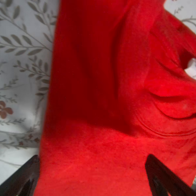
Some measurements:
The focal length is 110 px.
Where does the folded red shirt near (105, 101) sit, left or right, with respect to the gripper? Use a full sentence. To center on the folded red shirt near (105, 101), the arm must translate right.
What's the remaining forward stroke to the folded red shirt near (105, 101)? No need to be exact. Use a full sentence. The axial distance from the jaws to the folded red shirt near (105, 101) is 1 in.
